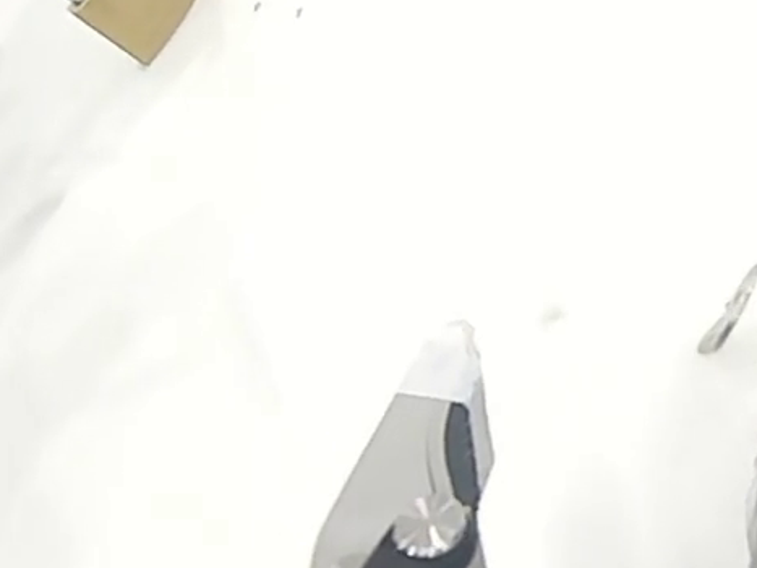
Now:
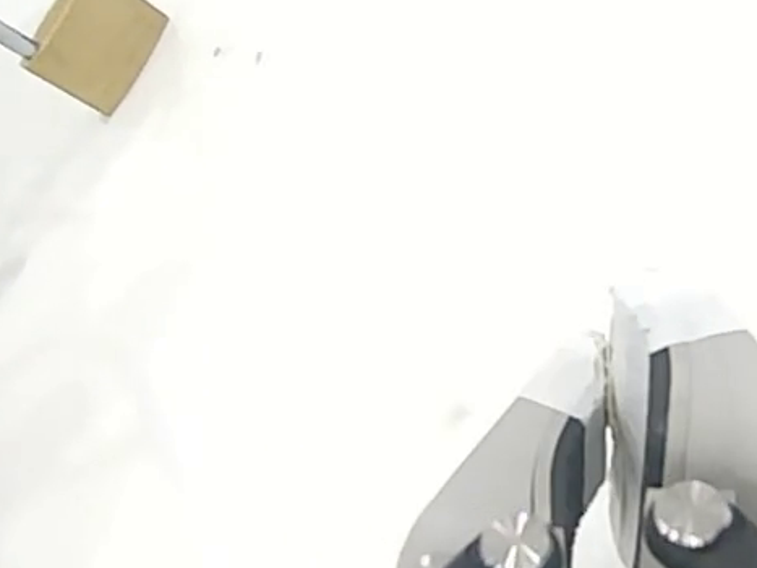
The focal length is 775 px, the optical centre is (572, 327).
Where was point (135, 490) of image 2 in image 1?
[178, 405]
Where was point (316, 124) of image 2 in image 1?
[358, 71]
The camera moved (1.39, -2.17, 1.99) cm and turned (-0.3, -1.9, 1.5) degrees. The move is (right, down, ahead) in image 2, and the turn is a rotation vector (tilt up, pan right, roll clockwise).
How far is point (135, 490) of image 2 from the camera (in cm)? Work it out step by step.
Match in image 1: (178, 405)
Lens distortion: too large to triangulate
Depth by eye ~ 22.0 cm
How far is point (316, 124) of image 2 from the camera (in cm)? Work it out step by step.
Match in image 1: (358, 71)
Lens distortion: small
Without the rotation = (358, 71) rotated by (0.3, 1.9, -1.5) degrees = (378, 74)
Shift in x = 378 - 316 = 62 px
Pixels from centre = 378 - 572 = -194 px
Depth = (focal length * move right - pixels from centre * move ahead) / shift = (775 * 1.39 - (-194) * 1.99) / 62 = (1077.25 - (-386.06)) / 62 = 1463.31 / 62 = 23.6 cm
